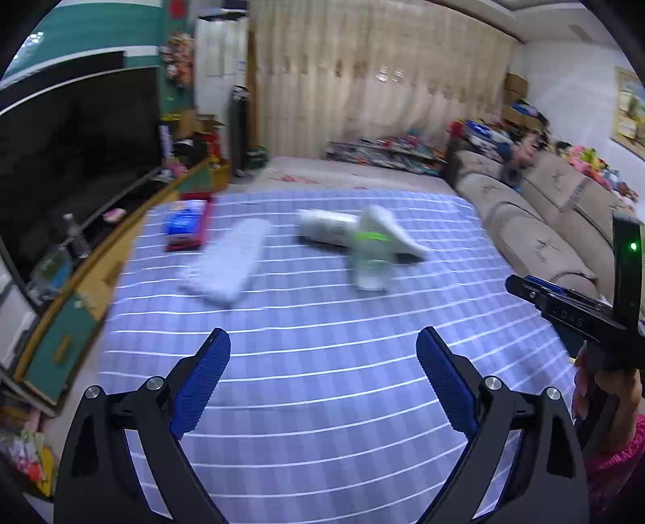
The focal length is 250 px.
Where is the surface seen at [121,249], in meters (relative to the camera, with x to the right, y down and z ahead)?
(-1.033, -0.084, 0.985)

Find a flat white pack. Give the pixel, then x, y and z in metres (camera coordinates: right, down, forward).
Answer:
[228, 261], at (-0.109, -0.005, 0.282)

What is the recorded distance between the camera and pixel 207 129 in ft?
5.690

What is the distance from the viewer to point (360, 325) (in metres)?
0.248

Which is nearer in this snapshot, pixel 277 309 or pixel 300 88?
pixel 277 309

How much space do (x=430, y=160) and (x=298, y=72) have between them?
1668 mm

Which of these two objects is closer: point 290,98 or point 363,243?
point 363,243

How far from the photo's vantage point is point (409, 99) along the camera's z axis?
83.36 inches

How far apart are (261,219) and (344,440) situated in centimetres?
32.0

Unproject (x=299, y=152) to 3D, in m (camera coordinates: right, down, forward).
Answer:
(-0.235, -1.268, 2.582)

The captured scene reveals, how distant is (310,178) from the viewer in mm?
1918

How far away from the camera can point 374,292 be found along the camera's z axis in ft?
0.930

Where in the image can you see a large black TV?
[72,161]

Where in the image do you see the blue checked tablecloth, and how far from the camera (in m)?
(322, 362), 0.214 m

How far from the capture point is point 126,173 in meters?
1.146

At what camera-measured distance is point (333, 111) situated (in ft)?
7.566

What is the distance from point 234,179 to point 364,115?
155.1 centimetres

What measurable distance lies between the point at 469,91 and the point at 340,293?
3.018 meters

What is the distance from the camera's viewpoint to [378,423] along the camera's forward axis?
172mm

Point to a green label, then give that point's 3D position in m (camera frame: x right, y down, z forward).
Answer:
(372, 236), at (0.064, -0.035, 0.296)

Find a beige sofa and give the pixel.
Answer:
(544, 225)

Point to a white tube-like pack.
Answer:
(329,228)

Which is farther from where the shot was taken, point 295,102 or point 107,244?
point 295,102
